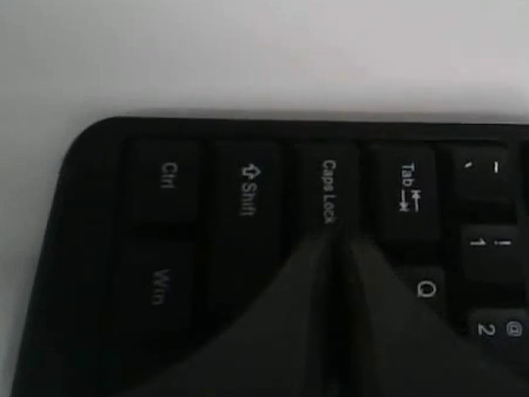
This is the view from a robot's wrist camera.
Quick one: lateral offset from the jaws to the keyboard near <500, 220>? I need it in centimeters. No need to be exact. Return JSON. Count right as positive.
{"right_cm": 4}
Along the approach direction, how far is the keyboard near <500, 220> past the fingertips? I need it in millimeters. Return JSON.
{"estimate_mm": 23}
